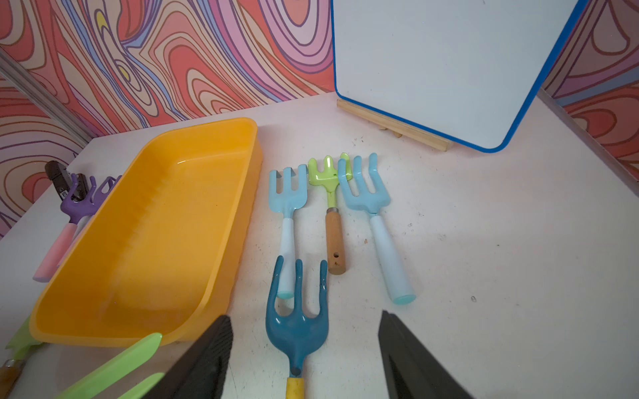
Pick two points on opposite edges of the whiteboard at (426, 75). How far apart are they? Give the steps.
Physical span: about 29.2 cm
Edge pixels: (335, 75), (545, 75)
Apparent span = 545 - 335 = 210 px
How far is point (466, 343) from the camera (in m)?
0.222
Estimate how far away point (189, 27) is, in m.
0.503
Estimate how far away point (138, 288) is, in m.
0.341
